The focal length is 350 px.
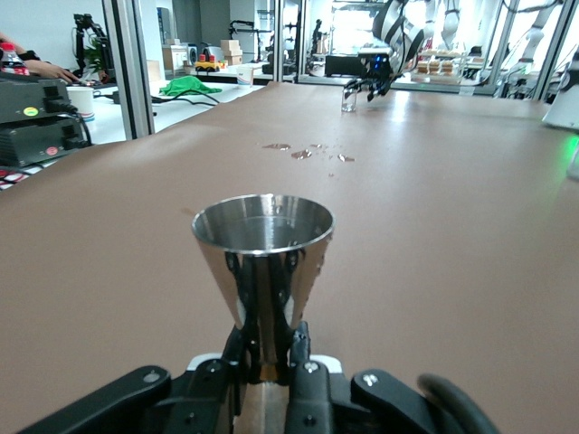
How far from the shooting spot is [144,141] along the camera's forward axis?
2.071 ft

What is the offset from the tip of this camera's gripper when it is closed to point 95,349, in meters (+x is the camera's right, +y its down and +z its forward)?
(-0.115, 0.020, 0.057)

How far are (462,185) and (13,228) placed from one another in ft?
1.85

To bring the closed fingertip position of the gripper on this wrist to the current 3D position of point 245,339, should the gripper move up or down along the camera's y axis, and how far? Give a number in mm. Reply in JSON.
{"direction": "up", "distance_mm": 20}

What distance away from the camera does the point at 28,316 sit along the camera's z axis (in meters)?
0.24

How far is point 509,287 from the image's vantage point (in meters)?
0.30

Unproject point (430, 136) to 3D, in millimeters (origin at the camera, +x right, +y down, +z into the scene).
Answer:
(317, -193, 802)

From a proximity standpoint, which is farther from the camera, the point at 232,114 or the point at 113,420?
the point at 232,114

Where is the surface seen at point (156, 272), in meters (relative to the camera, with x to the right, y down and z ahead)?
(-0.115, 0.044, 0.296)

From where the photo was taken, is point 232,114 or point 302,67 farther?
point 302,67

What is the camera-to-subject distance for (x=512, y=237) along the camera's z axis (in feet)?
1.25

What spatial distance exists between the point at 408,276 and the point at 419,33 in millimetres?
1127

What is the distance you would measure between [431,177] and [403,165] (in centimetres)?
6.6

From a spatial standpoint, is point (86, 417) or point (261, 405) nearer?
point (86, 417)

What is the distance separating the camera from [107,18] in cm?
53.8

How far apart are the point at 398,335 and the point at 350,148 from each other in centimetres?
48.7

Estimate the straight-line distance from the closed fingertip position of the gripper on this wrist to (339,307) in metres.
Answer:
0.11

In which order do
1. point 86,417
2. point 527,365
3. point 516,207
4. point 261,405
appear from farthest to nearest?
point 516,207 > point 527,365 > point 261,405 > point 86,417

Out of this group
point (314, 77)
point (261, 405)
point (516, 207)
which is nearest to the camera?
point (261, 405)

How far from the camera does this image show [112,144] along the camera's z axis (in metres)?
0.60

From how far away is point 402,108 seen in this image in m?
1.16

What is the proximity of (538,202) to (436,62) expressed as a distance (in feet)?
6.95

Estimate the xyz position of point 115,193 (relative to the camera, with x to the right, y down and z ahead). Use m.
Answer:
(-0.221, -0.034, 0.435)

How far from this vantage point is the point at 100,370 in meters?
0.21

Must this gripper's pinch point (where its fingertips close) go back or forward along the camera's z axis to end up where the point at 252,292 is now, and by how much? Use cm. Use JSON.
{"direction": "back", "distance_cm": 5.8}

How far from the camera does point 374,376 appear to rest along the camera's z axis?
0.11m

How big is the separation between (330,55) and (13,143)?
6.600 ft
